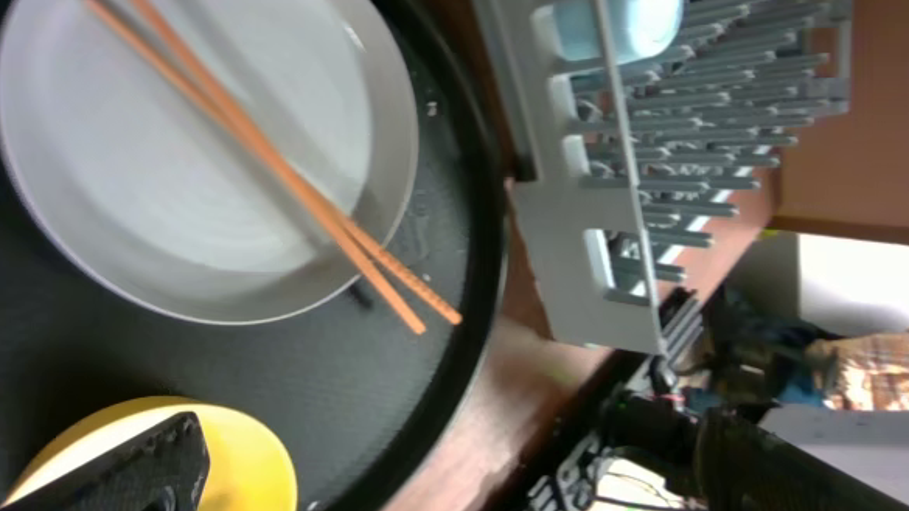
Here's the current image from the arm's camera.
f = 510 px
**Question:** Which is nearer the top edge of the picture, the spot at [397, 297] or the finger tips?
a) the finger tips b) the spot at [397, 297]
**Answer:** b

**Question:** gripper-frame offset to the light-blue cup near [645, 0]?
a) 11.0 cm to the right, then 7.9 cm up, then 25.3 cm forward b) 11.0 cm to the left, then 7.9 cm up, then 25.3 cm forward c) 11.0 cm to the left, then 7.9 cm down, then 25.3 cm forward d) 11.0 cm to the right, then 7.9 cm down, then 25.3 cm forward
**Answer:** a

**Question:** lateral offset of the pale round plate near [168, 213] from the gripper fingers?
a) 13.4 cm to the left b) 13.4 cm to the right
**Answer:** a

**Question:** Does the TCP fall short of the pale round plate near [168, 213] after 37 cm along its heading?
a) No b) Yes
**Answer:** a

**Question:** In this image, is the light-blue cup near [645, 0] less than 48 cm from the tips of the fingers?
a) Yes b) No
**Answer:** a

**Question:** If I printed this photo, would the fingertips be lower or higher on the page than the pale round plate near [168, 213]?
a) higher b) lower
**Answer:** b

